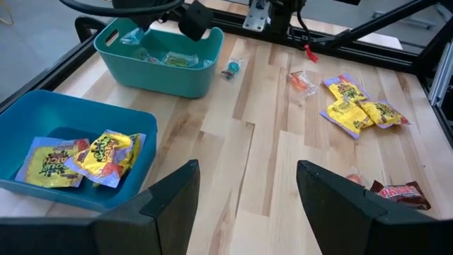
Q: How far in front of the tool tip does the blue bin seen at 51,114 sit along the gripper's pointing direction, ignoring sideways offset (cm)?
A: 22.2 centimeters more.
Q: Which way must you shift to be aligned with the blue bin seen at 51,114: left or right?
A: I'm going with left.
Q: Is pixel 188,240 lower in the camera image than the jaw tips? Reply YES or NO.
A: YES.
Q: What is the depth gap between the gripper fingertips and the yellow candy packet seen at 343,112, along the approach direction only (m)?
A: It's 0.321 meters.
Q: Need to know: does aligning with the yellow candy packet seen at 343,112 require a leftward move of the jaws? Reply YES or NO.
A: NO
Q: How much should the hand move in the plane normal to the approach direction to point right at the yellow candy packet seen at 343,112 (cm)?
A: You'd move 20.6 centimeters to the right and 6.2 centimeters down.
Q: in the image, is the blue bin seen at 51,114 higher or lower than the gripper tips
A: In the image, the blue bin seen at 51,114 appears higher than the gripper tips.
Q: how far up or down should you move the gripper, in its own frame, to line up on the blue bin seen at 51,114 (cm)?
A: The up/down offset of the blue bin seen at 51,114 from the tool axis, in the end effector's frame, is 3.7 centimeters down.
